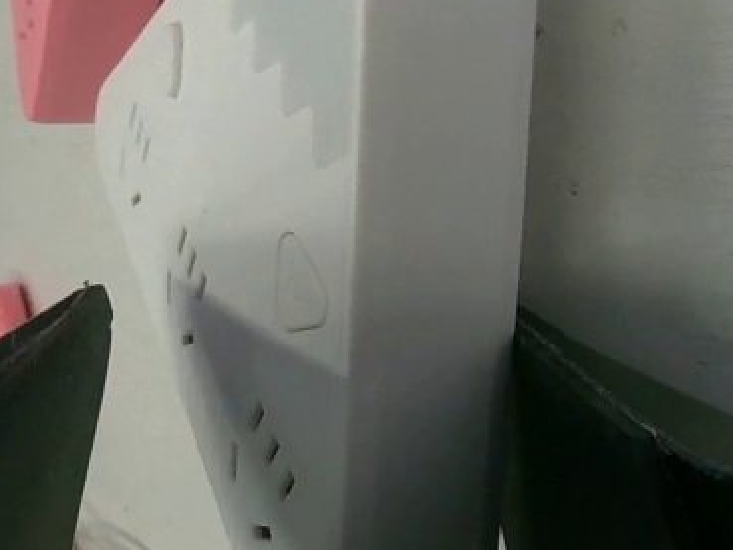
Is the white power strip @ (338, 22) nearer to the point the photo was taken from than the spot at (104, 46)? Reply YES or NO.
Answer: YES
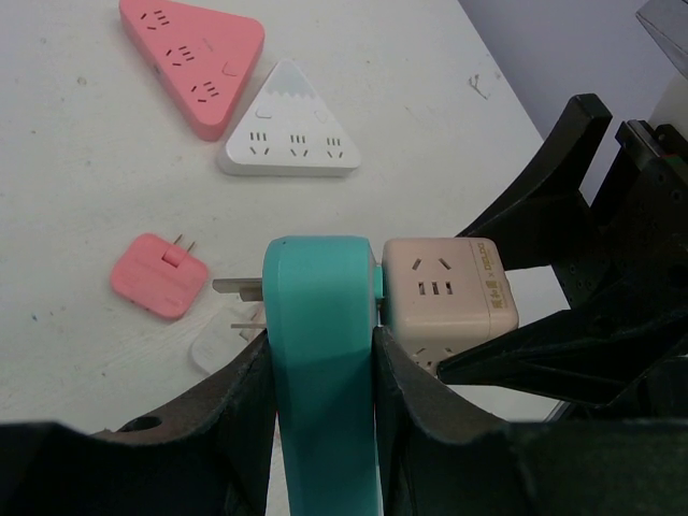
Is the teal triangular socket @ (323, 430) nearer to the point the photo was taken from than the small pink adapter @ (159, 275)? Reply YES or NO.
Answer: YES
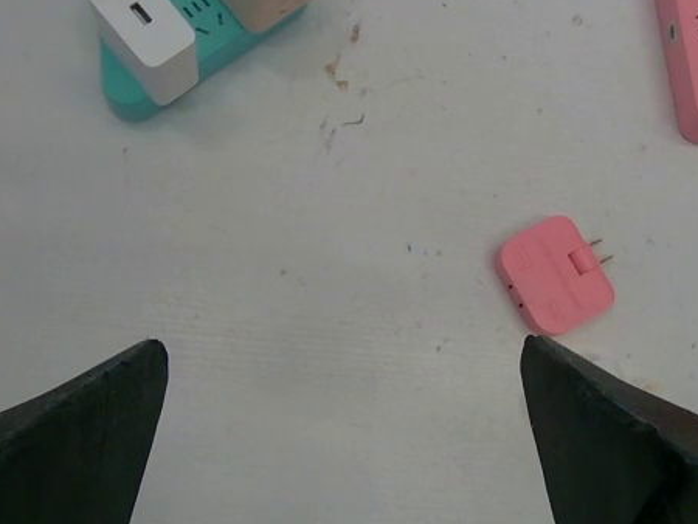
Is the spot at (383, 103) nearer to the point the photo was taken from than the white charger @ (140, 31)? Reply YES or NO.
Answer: NO
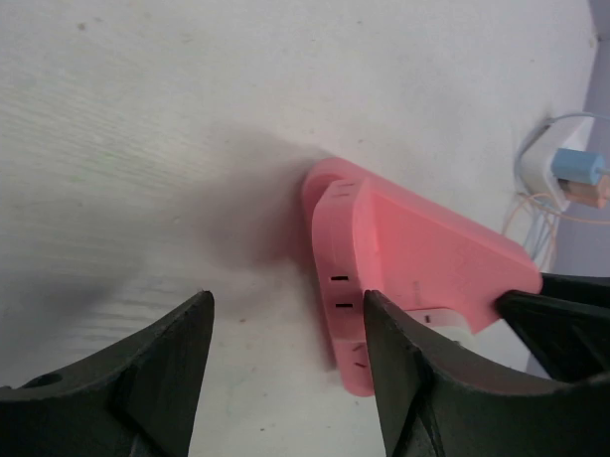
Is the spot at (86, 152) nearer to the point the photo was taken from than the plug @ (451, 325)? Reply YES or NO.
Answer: YES
